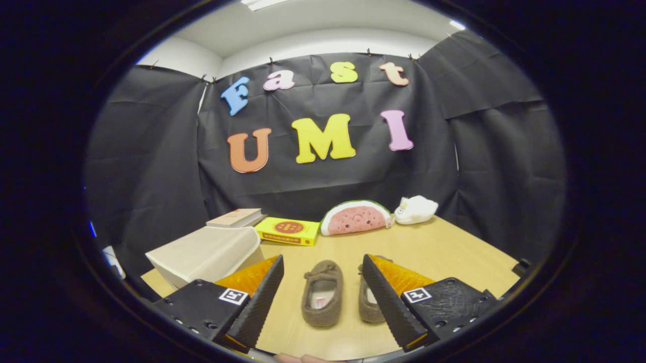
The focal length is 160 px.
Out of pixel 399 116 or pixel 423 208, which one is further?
pixel 399 116

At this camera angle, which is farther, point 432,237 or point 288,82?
point 288,82

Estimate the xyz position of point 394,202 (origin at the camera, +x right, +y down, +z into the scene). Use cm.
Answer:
(42.7, 13.1, 97.0)

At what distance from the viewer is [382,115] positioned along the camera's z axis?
0.916 metres

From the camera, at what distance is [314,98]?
944 mm

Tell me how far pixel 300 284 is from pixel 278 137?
0.933 m

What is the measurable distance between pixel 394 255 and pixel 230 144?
1196 millimetres

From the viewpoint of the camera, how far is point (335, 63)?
0.912 meters

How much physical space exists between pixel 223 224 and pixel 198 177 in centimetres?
68.6

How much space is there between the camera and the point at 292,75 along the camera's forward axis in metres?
0.938

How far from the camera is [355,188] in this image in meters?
0.966

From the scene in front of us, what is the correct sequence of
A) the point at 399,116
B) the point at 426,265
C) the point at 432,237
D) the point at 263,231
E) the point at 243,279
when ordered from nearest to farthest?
the point at 243,279 → the point at 426,265 → the point at 432,237 → the point at 263,231 → the point at 399,116

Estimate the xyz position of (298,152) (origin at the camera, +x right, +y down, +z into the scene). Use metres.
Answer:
(-0.183, -0.225, 0.973)

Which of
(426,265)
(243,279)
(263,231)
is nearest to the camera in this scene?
(243,279)

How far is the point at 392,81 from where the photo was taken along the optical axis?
2.877 ft

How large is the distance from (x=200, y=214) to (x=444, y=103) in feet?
6.437

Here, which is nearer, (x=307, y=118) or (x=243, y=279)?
(x=243, y=279)

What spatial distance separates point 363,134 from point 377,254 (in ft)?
2.566

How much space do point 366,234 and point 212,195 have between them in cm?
106.0

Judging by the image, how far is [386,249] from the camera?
1.581ft

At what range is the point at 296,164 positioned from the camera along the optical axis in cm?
97.6

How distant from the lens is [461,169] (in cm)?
82.6

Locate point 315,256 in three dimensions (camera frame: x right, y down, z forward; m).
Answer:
(-0.040, 0.275, 0.493)
